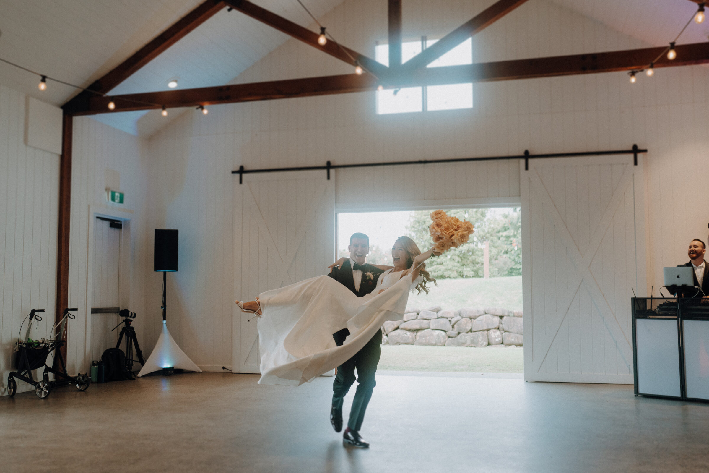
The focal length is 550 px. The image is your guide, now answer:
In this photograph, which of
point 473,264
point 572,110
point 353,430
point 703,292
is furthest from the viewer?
point 473,264

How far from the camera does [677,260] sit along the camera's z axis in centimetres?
714

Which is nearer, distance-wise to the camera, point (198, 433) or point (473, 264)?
point (198, 433)

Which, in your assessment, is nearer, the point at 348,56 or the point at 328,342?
the point at 328,342

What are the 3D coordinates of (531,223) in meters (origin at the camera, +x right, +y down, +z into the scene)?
(2.42, -0.18, 7.57)

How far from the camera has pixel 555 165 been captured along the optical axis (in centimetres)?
760

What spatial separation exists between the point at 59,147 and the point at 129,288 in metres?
2.35

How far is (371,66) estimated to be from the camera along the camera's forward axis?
6.39 metres

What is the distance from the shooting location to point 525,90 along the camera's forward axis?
306 inches

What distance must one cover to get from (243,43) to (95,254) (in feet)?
12.3

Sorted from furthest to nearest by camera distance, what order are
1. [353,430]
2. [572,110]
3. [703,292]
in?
[572,110], [703,292], [353,430]

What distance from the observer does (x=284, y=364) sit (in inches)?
153

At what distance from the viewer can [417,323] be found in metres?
13.6

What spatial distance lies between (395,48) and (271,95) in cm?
183

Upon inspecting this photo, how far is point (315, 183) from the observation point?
826 cm

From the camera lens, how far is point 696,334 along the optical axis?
591 cm

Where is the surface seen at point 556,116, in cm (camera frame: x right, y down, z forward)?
(280, -167, 766)

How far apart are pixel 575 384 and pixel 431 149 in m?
3.71

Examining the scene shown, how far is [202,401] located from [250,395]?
0.57m

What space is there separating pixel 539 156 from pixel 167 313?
19.7 feet

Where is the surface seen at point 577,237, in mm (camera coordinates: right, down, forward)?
(3011, 18, 7457)

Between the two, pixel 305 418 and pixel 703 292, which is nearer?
pixel 305 418

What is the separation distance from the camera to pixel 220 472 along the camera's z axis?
140 inches
